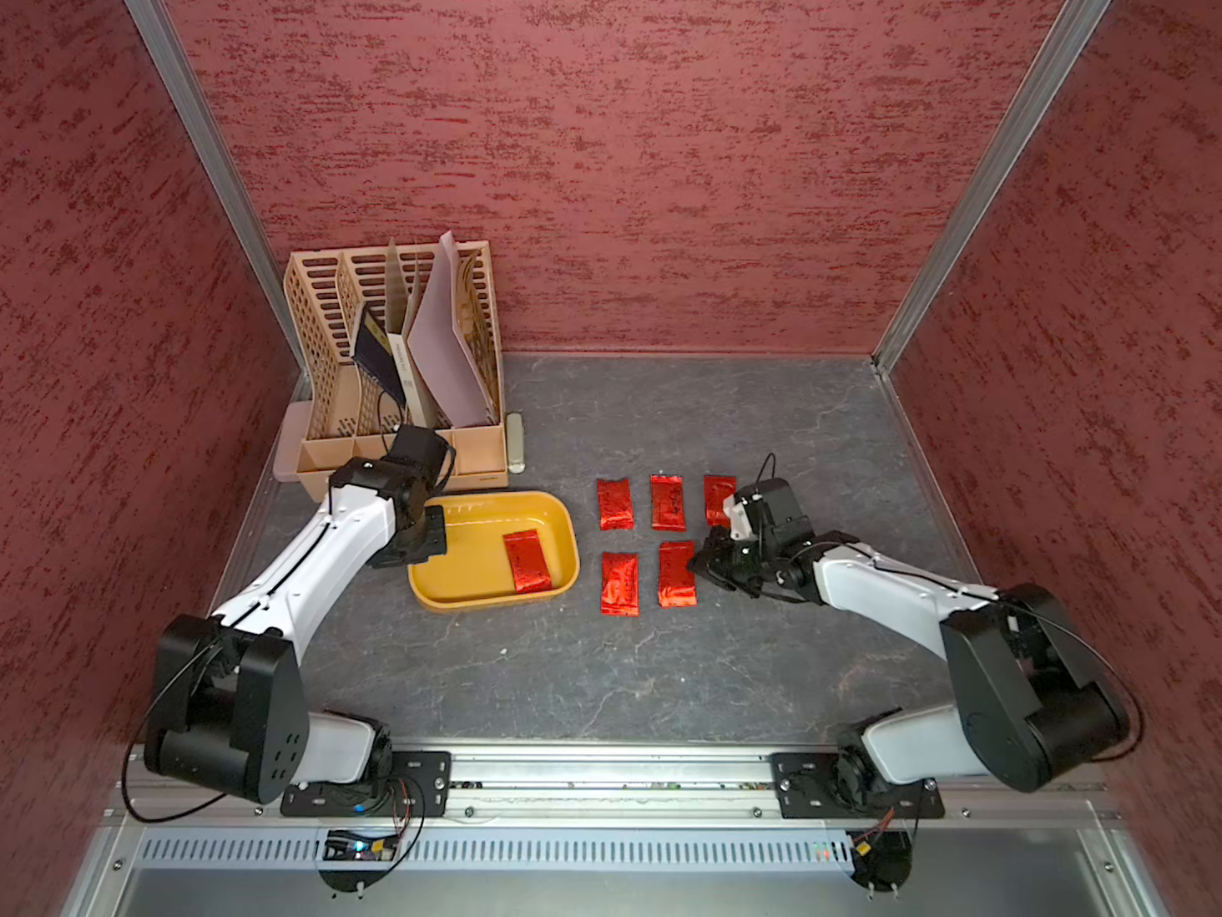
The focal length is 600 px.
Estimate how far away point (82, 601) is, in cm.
69.5
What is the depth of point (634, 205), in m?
1.00
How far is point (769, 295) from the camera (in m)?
1.16
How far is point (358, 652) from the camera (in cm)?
86.2
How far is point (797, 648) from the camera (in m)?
0.88
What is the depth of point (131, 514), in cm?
77.4
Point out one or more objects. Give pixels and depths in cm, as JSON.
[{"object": "dark blue booklet", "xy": [371, 353], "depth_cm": 99.9}, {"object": "beige desk file organizer", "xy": [394, 341], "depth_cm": 84.1}, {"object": "brown cardboard sheet", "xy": [395, 280], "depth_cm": 101.3}]
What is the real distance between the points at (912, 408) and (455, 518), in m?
0.91
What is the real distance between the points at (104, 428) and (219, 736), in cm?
47.9
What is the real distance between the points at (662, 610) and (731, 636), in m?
0.10
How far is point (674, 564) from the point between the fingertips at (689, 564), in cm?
2.5
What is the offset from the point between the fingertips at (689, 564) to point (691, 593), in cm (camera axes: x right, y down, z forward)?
-0.2, 3.6, -2.5
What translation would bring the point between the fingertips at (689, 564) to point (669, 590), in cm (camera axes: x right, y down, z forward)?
-3.3, 3.3, -1.8
